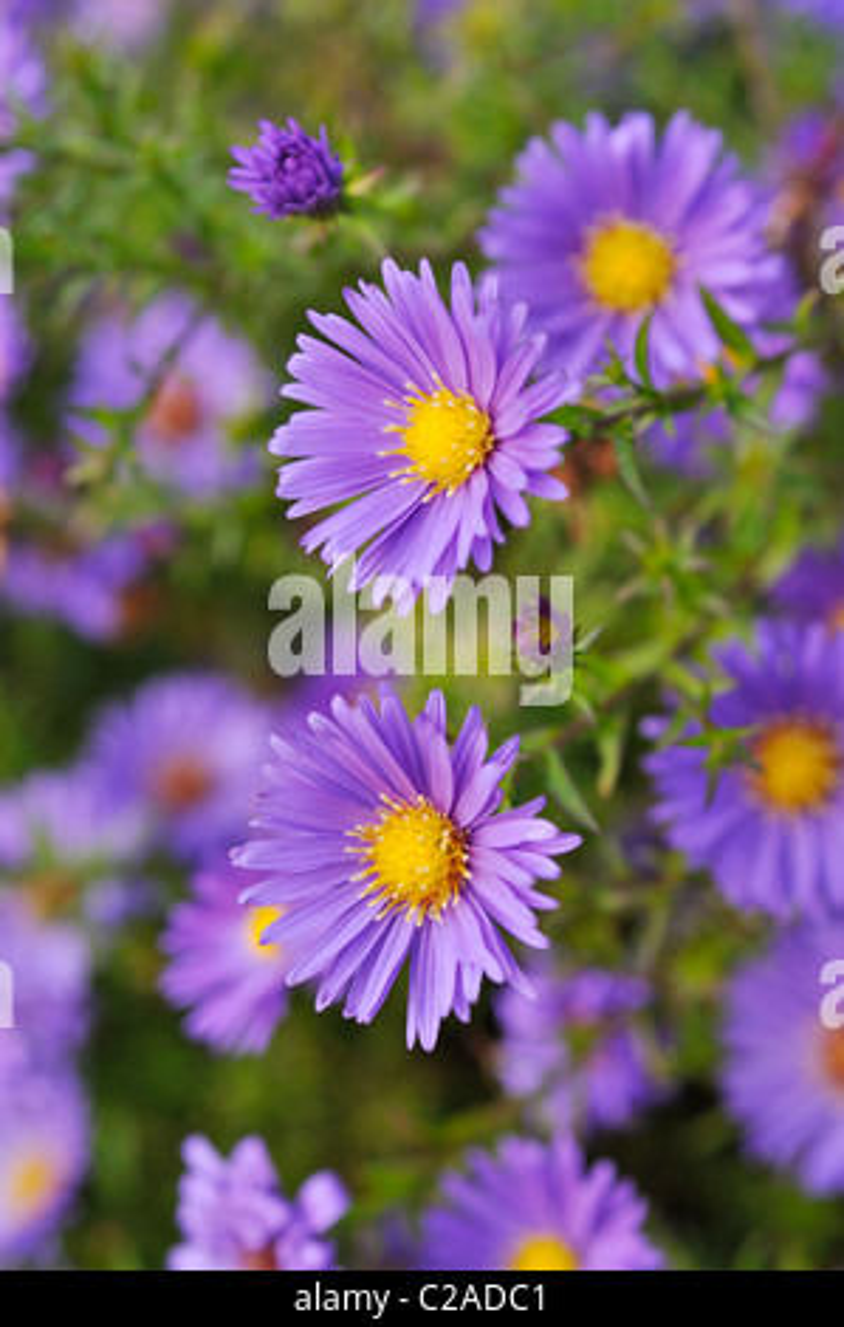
### How wide must the gripper open to fit around the daisy-like flower seen at (399, 859)? Round it.
Somewhere near 3 centimetres.

### Estimate the yellow pollen disc seen at (413, 859)'s real width, not how big it looks in the image. Round it.
I'd estimate 1 centimetre.

### i need the depth for the daisy-like flower seen at (399, 859)
Round it.
19 centimetres.

